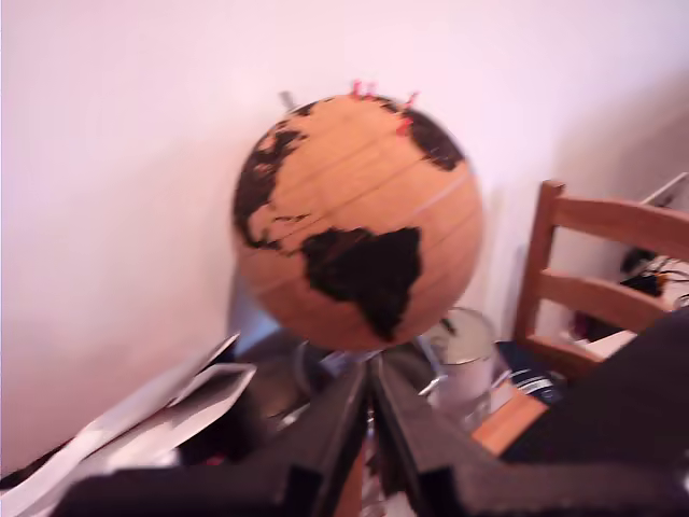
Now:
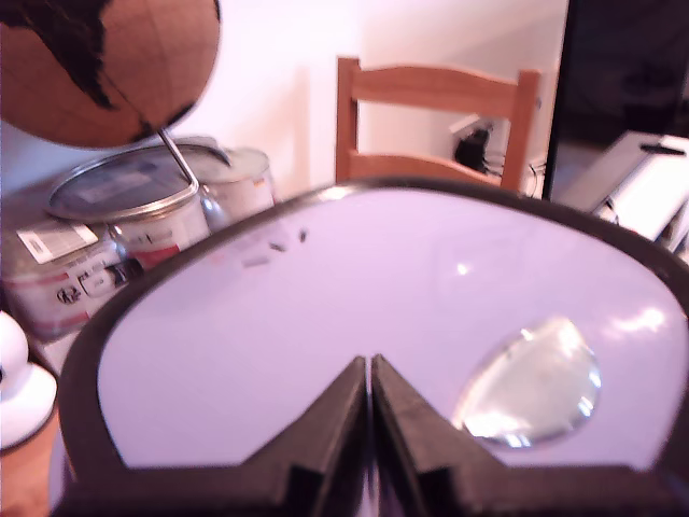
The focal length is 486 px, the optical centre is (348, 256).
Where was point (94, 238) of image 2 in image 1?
hidden
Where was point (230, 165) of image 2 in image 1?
[455, 334]
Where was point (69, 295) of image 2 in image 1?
hidden
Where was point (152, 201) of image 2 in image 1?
hidden
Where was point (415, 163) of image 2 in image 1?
[619, 294]
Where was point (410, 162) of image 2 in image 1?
[614, 292]
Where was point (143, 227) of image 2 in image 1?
hidden
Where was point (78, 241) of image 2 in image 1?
hidden
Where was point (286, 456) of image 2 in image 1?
on the gripper
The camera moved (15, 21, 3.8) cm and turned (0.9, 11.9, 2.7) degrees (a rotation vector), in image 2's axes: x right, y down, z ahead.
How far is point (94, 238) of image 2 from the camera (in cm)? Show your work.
In image 1: hidden, so can't triangulate
Depth by eye ≈ 47.0 cm
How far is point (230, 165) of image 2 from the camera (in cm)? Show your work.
In image 1: (455, 334)
Lens distortion: small
Corrected for the turn = (455, 334) rotated by (-0.9, -11.9, -2.7) degrees = (356, 337)
Shift in y = 337 - 165 = 172 px
Pixels from centre = 337 - 256 = 81 px
Depth = (focal length × move down - pixels from centre × move ahead) / shift = (486 × 21 - 81 × 3.8) / 172 = (10206 - 307.8) / 172 = 9898.2 / 172 = 57.5 cm
